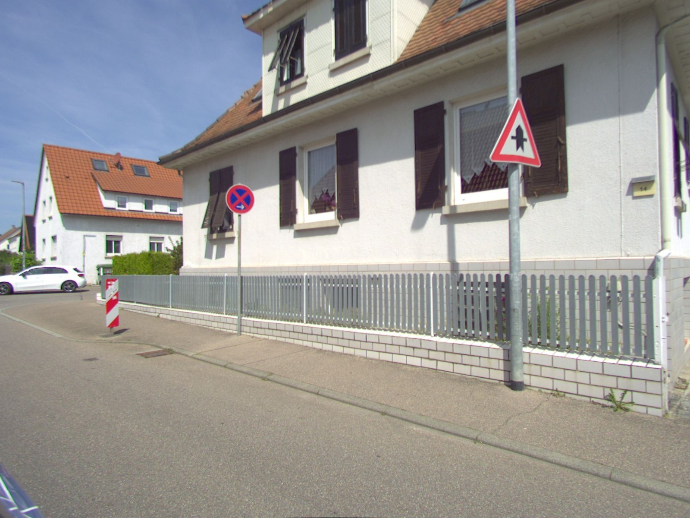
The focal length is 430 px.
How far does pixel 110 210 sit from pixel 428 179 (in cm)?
2774

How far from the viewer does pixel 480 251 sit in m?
6.54

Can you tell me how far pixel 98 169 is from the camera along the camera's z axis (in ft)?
105

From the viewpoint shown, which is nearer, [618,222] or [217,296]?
[618,222]

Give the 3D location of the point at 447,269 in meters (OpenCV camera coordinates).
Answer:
(1.62, 0.16, 6.83)

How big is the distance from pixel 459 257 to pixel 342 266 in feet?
7.95

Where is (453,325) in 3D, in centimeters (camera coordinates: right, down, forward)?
(165, 98, 657)

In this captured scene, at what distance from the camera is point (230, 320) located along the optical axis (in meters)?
9.05

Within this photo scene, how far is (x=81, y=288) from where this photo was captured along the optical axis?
2254 centimetres

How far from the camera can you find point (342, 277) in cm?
834

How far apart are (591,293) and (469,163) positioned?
9.85 ft

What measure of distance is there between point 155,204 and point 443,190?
93.6 feet

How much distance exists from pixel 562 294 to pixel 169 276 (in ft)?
37.6

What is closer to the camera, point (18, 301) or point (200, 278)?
point (200, 278)

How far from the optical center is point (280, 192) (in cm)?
970

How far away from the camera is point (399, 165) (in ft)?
24.7

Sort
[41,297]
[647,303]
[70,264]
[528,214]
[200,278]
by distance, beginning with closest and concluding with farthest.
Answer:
[647,303] → [528,214] → [200,278] → [41,297] → [70,264]

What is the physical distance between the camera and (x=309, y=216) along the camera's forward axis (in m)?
9.31

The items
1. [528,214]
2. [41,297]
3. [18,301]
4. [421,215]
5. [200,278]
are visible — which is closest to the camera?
[528,214]

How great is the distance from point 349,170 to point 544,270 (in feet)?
13.2

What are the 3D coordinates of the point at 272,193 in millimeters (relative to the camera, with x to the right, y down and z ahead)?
(-1659, -1457, 9859)

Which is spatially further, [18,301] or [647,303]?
[18,301]

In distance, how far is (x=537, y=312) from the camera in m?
5.10
